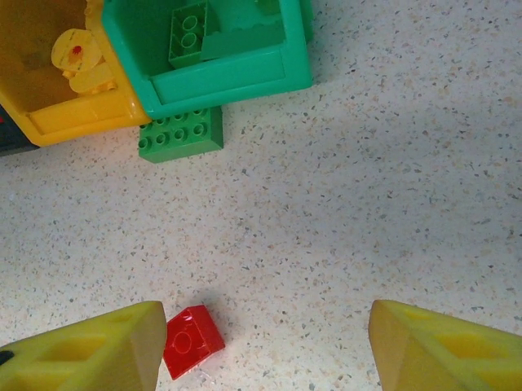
- Image up/down needed from the tool axis for the flat green lego @ (181, 133): Up
- fingertip line-up move for the small red lego @ (192, 339): 4.4 centimetres left, 9.0 centimetres down
- the flat green lego @ (181, 133) z distance from camera: 23.2 centimetres
